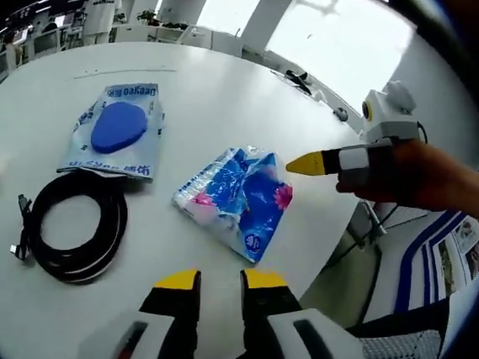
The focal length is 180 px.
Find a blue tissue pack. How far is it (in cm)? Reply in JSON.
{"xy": [236, 203], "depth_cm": 15.7}
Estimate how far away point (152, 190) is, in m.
0.172
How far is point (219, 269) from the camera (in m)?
0.150
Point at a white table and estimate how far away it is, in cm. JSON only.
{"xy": [224, 84], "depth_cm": 44.7}
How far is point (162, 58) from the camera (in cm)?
46.4
